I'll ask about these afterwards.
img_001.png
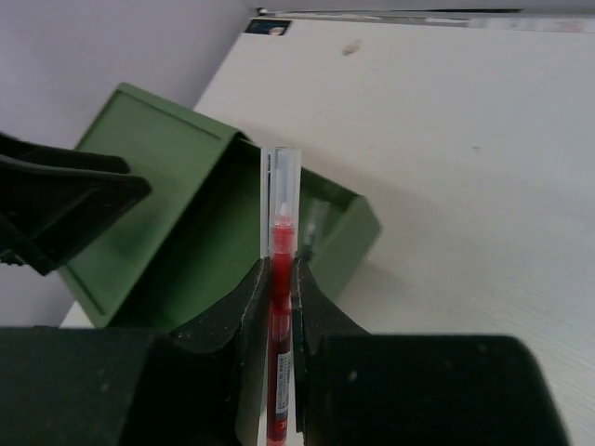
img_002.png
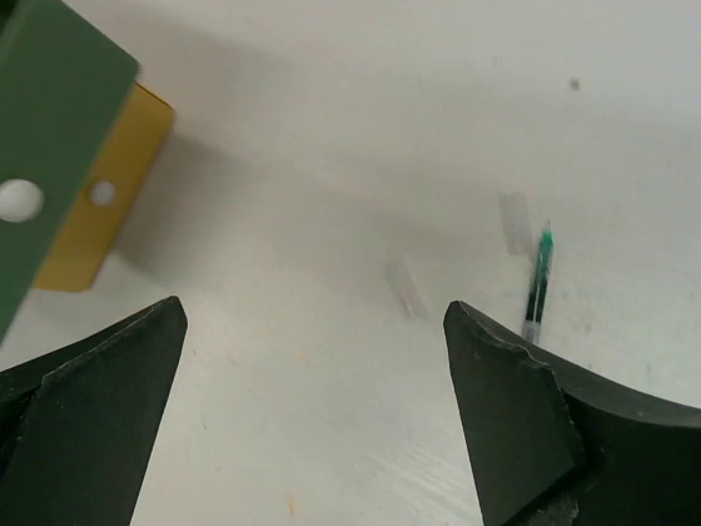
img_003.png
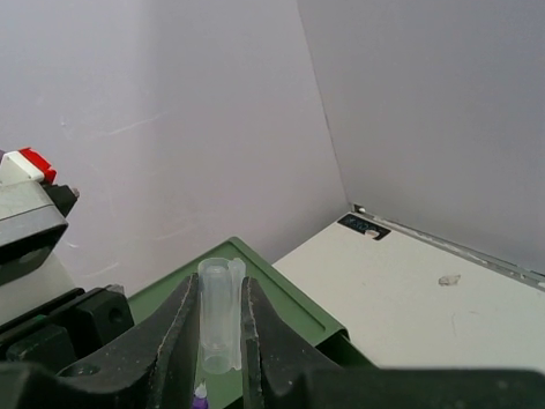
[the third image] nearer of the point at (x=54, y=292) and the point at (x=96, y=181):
point at (x=54, y=292)
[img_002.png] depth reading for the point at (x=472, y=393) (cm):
12.5
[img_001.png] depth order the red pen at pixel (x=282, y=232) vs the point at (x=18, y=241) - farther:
point at (x=18, y=241)
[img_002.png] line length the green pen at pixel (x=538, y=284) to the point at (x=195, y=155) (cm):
29.4
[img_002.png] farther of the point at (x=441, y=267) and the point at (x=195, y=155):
point at (x=195, y=155)
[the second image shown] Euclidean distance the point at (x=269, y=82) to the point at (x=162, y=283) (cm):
19.2
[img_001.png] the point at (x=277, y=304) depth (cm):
14.4
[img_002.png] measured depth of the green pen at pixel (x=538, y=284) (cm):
30.5
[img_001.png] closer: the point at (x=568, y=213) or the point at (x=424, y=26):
point at (x=568, y=213)
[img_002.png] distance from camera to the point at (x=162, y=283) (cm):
40.9
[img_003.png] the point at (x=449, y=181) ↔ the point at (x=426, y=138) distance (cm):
7.5
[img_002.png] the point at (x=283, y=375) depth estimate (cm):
35.9
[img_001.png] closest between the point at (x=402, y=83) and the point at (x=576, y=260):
point at (x=576, y=260)
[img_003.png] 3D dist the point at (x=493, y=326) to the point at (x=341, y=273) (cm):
24.2
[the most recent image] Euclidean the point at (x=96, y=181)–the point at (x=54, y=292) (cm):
48.7
